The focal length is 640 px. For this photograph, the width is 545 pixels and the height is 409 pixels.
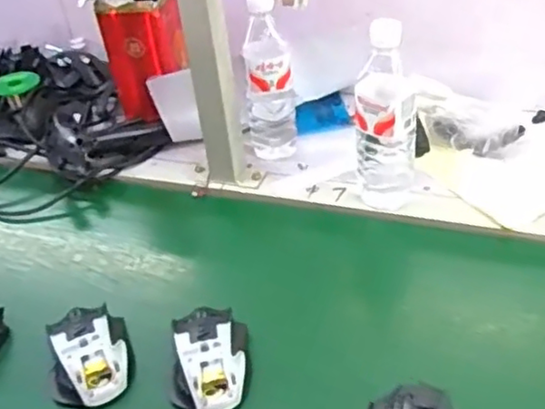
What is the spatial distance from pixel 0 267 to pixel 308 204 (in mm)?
371

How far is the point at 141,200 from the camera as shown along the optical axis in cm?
88.8

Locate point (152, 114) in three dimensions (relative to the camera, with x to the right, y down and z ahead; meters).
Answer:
(-0.172, -0.135, 0.951)

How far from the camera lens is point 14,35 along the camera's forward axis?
1.275 meters

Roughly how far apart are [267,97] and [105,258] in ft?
0.925

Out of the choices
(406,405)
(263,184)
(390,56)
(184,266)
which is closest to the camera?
(406,405)

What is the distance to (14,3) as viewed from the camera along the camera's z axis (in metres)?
1.255

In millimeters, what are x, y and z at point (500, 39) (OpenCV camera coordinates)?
(330, -240, 883)

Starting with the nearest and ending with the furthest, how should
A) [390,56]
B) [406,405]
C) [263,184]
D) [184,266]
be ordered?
[406,405] < [390,56] < [184,266] < [263,184]

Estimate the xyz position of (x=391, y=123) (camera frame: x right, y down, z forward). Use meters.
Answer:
(0.133, -0.090, 0.690)

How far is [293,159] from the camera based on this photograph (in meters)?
0.884

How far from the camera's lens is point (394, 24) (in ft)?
2.149

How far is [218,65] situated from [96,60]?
442 millimetres

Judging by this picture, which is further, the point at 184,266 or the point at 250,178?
the point at 250,178

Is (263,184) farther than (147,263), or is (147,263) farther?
(263,184)

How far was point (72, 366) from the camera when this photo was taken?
0.604 metres

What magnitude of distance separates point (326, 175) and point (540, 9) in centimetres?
38.2

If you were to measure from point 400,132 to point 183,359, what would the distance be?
13.04 inches

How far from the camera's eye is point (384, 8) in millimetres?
890

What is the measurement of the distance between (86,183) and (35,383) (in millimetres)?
314

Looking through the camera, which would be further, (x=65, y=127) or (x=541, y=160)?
(x=65, y=127)

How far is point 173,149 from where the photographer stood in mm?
933

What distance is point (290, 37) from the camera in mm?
902
